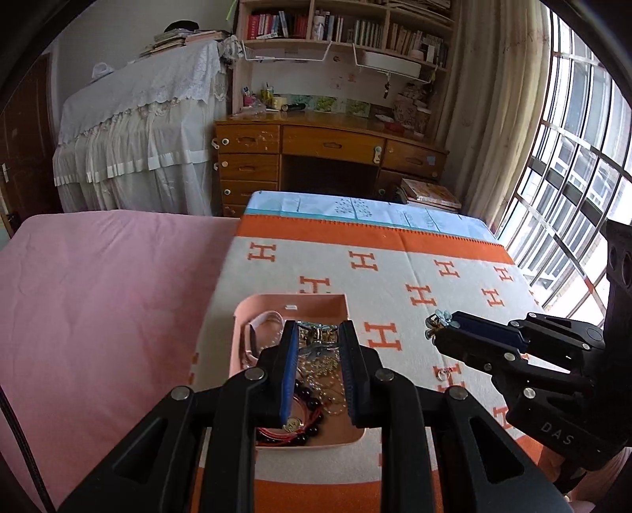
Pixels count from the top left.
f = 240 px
Distance from camera: which is greater, the point at column 429, row 351 or the point at column 287, row 288?
the point at column 287, row 288

So how far away from us is the point at column 275, row 74 in this picture? [cm]
118.2 cm

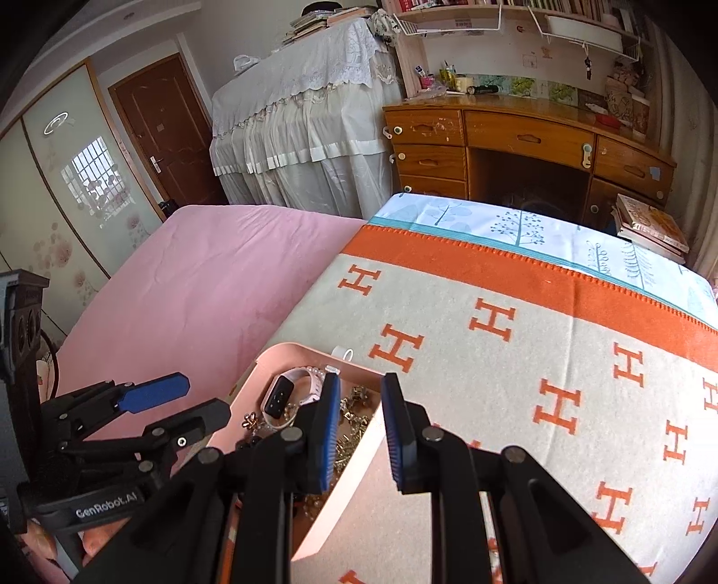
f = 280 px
Distance from camera: which is greater, the point at column 405, row 156 or the point at column 302, row 229?
the point at column 405, row 156

So how far away from us is the point at column 508, row 305 in this picture? [cm]
27.0 cm

